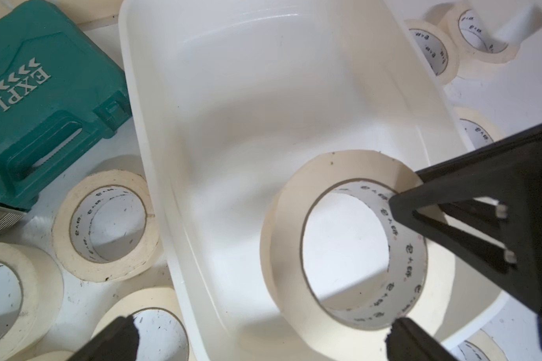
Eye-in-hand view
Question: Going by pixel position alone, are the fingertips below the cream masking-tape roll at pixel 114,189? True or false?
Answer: True

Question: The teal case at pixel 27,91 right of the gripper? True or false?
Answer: False

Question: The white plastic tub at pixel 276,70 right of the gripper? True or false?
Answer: True

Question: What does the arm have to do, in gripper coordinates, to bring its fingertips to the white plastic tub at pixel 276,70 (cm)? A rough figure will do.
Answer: Right: 2 cm; up: 5 cm; forward: 36 cm

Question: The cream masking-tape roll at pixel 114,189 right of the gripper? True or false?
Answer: False

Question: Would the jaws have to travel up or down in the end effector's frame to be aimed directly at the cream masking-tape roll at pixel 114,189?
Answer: Down

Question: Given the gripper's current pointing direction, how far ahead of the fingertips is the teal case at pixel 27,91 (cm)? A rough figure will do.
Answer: Approximately 25 cm

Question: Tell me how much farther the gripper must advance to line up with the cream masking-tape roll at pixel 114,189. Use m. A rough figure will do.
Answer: Approximately 0.21 m

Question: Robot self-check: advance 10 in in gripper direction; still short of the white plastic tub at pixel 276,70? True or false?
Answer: True

